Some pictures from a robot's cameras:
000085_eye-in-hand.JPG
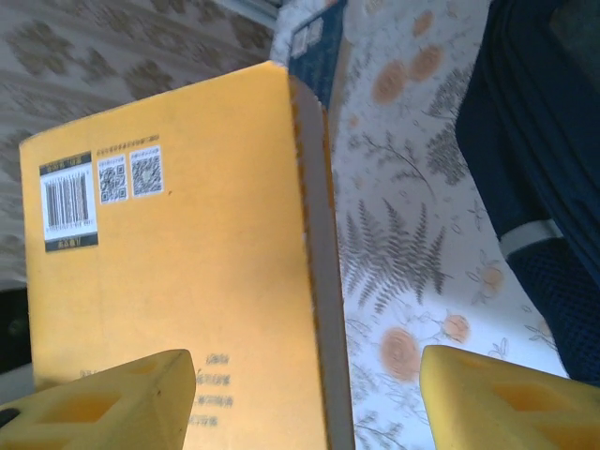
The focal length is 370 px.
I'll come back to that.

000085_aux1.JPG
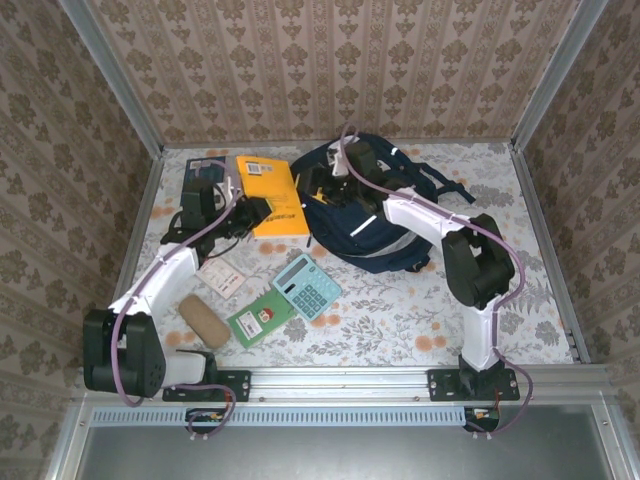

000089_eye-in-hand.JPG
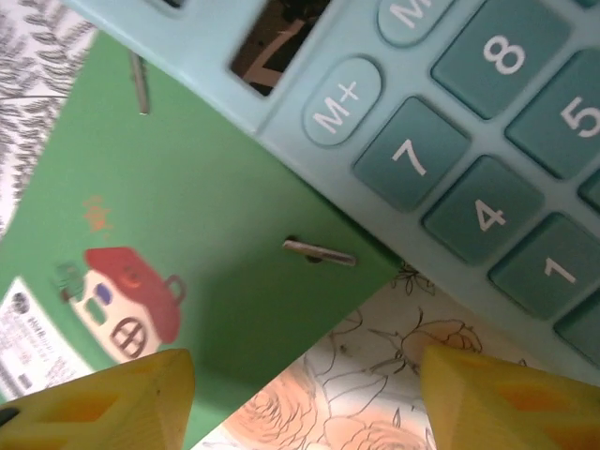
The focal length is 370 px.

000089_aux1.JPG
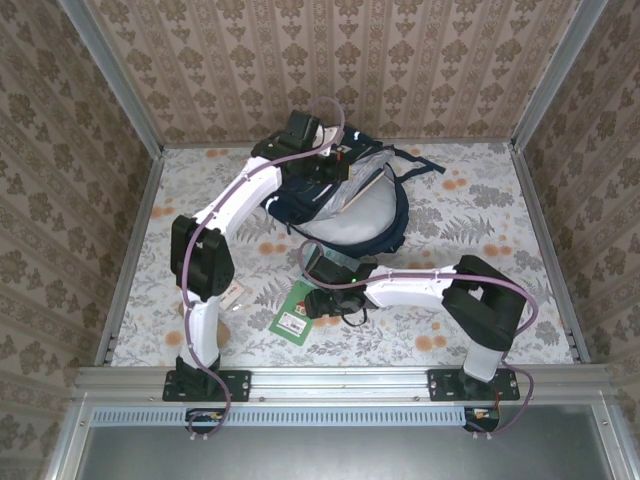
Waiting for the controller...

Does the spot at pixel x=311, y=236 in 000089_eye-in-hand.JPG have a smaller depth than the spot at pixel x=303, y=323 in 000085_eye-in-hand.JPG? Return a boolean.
true
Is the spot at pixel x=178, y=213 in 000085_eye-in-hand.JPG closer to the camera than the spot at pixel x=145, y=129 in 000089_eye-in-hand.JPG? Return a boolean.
false
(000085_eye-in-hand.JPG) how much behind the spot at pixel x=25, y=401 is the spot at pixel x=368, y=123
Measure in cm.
28.7 centimetres
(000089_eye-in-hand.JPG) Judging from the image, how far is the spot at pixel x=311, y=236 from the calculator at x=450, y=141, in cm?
3.4 centimetres
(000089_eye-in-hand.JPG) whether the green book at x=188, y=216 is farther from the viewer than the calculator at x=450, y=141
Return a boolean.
true
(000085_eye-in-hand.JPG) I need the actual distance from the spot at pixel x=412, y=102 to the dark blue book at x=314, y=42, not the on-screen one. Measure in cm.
18.8 centimetres
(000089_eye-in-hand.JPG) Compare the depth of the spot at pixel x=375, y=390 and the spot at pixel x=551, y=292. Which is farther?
the spot at pixel x=375, y=390
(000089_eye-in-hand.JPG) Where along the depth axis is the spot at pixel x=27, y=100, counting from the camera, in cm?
12.1 centimetres
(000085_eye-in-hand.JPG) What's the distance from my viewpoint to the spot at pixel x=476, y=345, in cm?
23.8 centimetres
